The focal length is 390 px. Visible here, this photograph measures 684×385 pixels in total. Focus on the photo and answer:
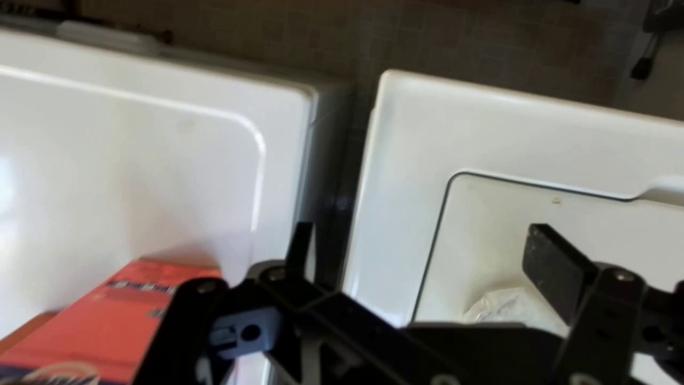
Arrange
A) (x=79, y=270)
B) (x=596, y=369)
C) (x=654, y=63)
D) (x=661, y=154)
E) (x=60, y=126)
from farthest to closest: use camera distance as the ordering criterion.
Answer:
(x=654, y=63) > (x=79, y=270) > (x=60, y=126) > (x=661, y=154) > (x=596, y=369)

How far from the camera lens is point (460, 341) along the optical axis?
0.090 meters

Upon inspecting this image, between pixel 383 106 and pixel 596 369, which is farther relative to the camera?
pixel 383 106

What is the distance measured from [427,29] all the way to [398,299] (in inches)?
37.84

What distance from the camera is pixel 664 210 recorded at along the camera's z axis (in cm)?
37.9

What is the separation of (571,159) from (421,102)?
0.506 ft

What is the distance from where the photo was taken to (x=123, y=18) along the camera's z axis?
3.977 feet

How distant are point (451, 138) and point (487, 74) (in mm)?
924

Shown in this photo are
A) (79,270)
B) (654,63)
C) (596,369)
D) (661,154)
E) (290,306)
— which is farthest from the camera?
(654,63)

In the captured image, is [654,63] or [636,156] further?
[654,63]

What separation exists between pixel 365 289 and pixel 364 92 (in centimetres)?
90.1

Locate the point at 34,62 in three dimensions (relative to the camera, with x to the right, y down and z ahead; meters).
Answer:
(-0.299, -0.127, 0.379)

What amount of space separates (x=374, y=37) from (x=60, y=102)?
0.947 metres

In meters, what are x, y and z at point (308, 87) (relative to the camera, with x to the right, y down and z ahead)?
(-0.037, -0.108, 0.400)

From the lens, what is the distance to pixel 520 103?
1.180ft

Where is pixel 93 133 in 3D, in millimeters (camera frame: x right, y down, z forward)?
(-254, -61, 396)

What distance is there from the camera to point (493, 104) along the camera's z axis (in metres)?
0.361

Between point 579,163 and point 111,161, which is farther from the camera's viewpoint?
point 111,161

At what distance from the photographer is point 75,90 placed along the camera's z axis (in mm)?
384

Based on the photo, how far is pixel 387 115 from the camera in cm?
36.9

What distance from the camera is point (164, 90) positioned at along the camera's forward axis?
0.377 metres

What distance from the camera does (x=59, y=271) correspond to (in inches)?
17.63

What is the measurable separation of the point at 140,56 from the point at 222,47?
911 mm
